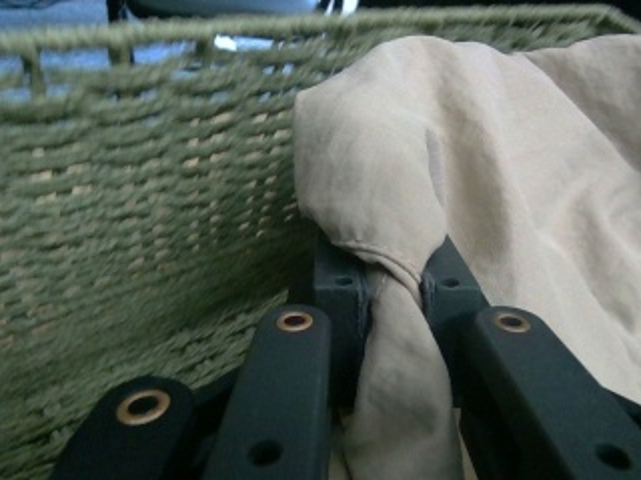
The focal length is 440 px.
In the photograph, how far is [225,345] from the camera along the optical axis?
195 millimetres

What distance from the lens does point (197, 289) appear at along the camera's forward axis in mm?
208

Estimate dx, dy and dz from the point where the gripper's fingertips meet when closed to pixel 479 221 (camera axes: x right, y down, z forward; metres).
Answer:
(0.033, -0.013, 0.013)

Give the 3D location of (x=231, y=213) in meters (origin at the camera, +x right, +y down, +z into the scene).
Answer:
(-0.040, -0.012, 0.201)

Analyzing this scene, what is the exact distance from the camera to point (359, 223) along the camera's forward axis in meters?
0.089

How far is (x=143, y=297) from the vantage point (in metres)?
0.196

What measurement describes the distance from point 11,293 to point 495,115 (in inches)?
7.45

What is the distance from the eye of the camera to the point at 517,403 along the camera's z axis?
2.19 inches

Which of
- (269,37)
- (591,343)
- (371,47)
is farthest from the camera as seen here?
(371,47)

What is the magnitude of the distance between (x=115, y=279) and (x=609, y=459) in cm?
18.5

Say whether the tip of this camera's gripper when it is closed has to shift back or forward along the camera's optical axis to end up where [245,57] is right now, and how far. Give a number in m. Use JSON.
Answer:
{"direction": "forward", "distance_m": 0.040}

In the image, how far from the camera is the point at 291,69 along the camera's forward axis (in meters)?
0.167

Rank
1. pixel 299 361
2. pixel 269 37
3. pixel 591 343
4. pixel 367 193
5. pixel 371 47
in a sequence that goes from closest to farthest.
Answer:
pixel 299 361 < pixel 367 193 < pixel 591 343 < pixel 269 37 < pixel 371 47

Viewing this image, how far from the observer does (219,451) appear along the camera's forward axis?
0.162ft

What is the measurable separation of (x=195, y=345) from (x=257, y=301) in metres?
0.037

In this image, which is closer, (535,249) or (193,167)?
(535,249)

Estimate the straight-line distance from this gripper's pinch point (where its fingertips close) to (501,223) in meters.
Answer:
0.042

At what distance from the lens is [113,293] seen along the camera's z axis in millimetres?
192

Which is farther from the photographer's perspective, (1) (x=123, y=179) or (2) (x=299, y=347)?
(1) (x=123, y=179)

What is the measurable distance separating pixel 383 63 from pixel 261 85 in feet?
0.162

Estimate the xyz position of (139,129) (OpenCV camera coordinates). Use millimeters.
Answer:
(-61, -37, 148)

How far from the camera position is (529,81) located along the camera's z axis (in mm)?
179

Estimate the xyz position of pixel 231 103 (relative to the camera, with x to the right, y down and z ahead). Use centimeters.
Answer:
(-3.3, -5.1, 16.2)

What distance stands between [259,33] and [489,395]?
0.136 metres

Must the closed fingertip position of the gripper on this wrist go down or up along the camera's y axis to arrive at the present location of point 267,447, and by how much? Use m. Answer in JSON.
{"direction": "down", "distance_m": 0.017}

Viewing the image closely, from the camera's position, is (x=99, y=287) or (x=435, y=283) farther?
(x=99, y=287)

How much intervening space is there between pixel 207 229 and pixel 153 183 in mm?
39
